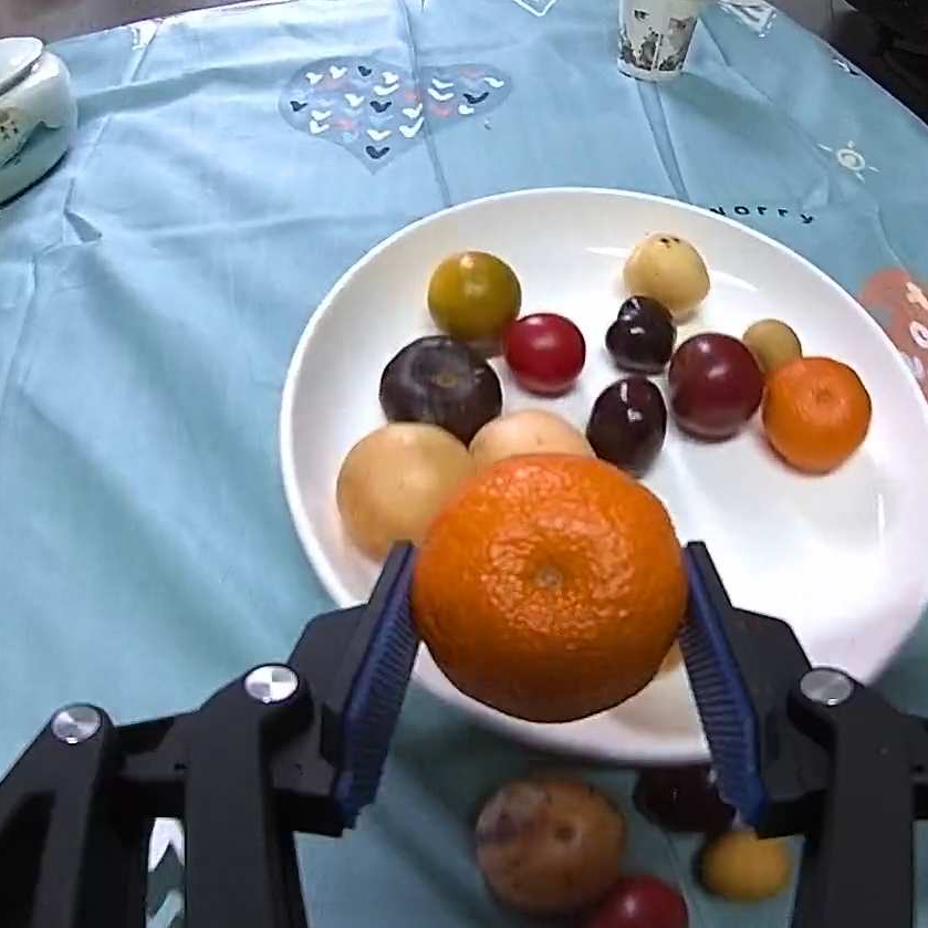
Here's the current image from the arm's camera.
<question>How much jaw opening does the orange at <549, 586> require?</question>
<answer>4.2 cm</answer>
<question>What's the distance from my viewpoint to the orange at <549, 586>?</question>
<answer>9.5 cm</answer>
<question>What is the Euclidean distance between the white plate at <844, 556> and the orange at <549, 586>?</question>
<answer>19.0 cm</answer>
